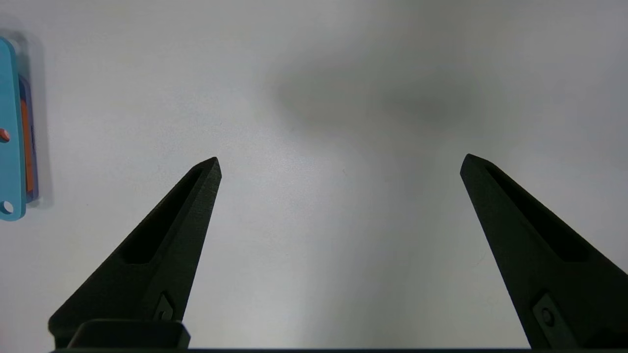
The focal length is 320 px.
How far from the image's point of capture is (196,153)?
0.696ft

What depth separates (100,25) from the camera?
19.0 cm

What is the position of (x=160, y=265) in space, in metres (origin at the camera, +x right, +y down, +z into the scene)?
(-0.037, 0.020, 0.074)

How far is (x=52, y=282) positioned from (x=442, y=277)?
296mm

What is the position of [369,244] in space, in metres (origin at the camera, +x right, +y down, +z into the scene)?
(0.038, 0.046, 0.230)

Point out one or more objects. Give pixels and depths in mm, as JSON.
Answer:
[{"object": "blue bar", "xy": [11, 132], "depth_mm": 199}]

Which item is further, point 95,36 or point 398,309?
point 398,309

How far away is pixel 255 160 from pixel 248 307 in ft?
0.381

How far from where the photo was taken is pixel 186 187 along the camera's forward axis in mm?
103

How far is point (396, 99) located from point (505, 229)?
0.126 metres

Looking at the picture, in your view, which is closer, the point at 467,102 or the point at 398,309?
the point at 467,102

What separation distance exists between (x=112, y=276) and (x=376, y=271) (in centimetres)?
19.3

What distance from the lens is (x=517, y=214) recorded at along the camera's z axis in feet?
0.287

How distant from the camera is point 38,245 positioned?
23.4 centimetres

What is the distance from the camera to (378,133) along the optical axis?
208mm

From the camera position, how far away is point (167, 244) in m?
0.080

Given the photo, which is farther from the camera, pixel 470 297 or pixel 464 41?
pixel 470 297

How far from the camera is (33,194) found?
0.220 metres
